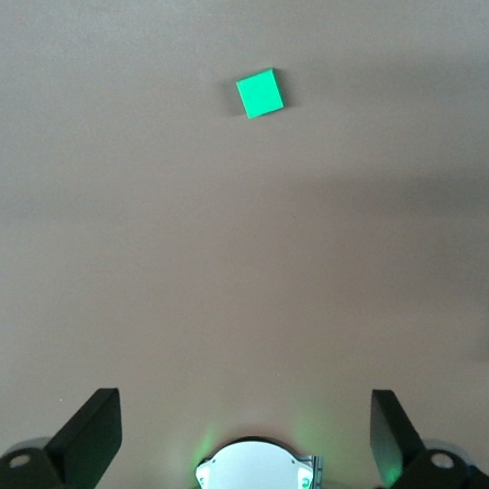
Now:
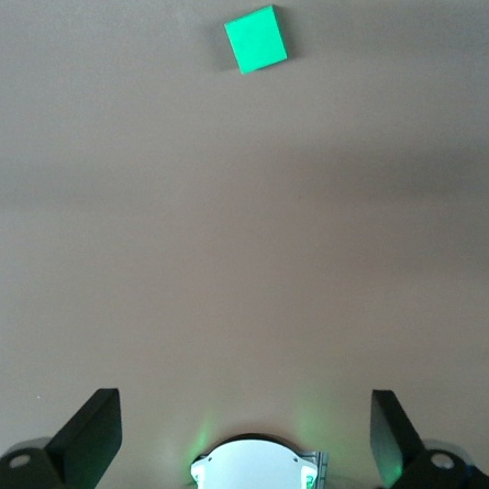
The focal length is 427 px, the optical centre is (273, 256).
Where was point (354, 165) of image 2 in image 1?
[339, 191]
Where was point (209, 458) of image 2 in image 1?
[213, 460]
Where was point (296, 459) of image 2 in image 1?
[293, 461]
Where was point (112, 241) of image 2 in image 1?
[136, 255]
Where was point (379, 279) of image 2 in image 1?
[363, 289]
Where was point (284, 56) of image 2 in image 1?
[281, 105]
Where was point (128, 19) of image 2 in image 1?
[160, 77]
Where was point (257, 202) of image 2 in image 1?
[259, 222]
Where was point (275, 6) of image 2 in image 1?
[274, 68]
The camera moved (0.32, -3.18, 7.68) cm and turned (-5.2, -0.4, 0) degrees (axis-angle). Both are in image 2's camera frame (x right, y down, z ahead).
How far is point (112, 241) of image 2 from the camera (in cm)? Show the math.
Match in image 1: (136, 255)
Lens distortion: small
Corrected for the turn = (136, 255) rotated by (5.2, 0.4, 0) degrees = (139, 216)
Disparity in x = 139 - 112 = 27 px
Pixels from centre = 139 - 273 = -134 px
Depth = (focal length × move right - pixels from centre × move ahead) / disparity = (427 × 0.32 - (-134) × 7.68) / 27 = (136.64 - (-1029.12)) / 27 = 1165.76 / 27 = 43.2 cm
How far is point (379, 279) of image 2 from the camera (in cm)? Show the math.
Match in image 1: (363, 289)
Lens distortion: small
Corrected for the turn = (363, 289) rotated by (5.2, 0.4, 0) degrees = (366, 250)
Disparity in y = 250 - 279 = -29 px
Pixels from centre = 250 - 256 = -6 px
Depth = (focal length × move down - pixels from centre × move ahead) / disparity = (427 × (-3.18) - (-6) × 7.68) / (-29) = (-1357.86 - (-46.08)) / (-29) = -1311.78 / (-29) = 45.2 cm
